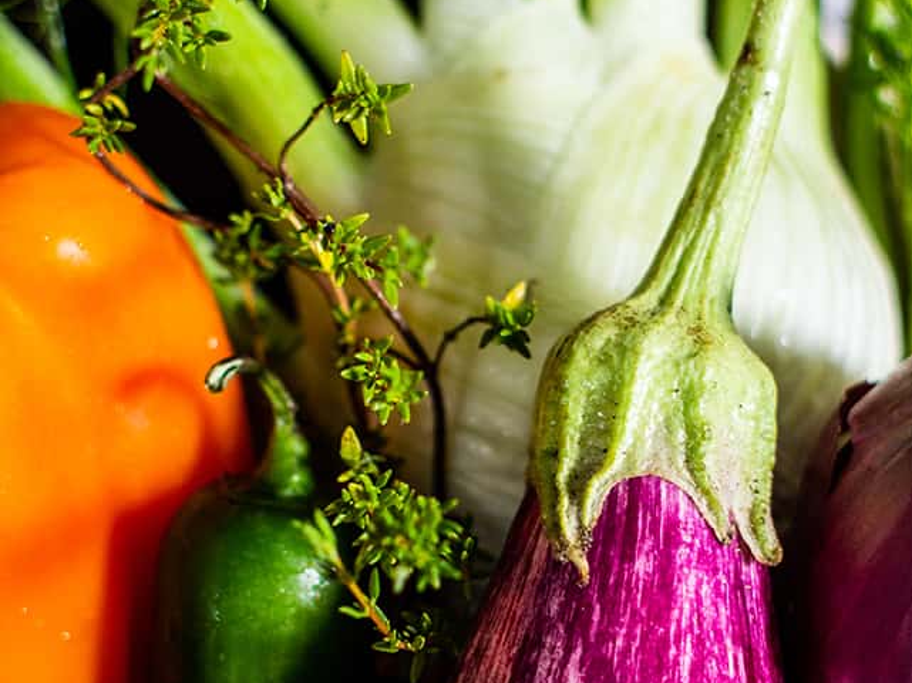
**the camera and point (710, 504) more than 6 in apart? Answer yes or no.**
Yes

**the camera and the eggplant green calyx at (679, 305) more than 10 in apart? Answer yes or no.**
Yes

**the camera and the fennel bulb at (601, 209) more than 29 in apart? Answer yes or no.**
No

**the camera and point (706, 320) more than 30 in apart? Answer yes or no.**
No

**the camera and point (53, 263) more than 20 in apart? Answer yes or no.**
No

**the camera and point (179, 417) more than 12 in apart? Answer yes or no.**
Yes

